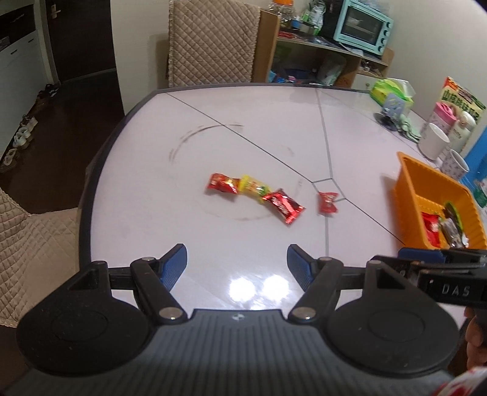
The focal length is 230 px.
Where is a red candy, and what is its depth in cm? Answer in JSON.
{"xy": [286, 205], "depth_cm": 31.1}
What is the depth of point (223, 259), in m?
0.268
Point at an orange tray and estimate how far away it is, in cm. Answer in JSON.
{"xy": [422, 189], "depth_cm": 37.3}
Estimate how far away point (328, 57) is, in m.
1.216
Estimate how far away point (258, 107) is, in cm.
49.4
